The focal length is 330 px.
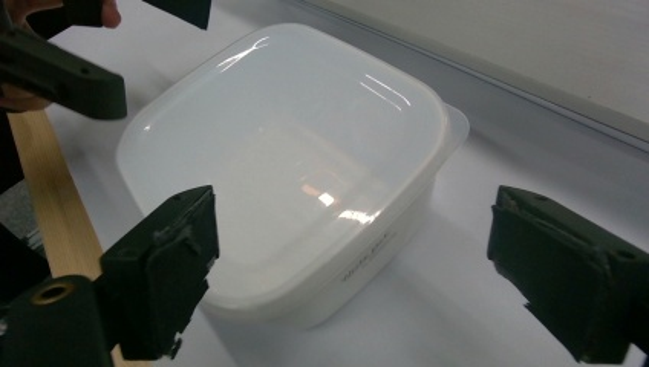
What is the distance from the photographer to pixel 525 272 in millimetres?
77

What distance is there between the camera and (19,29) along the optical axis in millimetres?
127

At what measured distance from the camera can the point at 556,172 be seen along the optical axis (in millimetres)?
163

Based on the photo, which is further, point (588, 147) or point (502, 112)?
point (502, 112)

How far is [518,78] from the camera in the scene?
0.184 meters

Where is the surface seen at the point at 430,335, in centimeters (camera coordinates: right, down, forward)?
(4.5, 6.4, 13.9)

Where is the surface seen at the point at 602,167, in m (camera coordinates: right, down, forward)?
(0.135, -0.008, 0.159)

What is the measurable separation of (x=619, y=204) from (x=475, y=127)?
0.242 feet

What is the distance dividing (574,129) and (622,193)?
4.0 cm

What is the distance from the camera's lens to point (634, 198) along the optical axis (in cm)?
14.9

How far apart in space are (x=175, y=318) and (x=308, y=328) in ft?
0.326

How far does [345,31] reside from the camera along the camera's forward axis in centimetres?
26.2

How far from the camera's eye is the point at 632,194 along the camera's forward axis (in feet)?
0.491

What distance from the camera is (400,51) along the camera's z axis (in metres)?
0.234

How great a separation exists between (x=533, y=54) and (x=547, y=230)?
16.0 centimetres

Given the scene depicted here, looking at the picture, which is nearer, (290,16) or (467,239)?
(467,239)

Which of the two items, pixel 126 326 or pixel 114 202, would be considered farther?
pixel 114 202
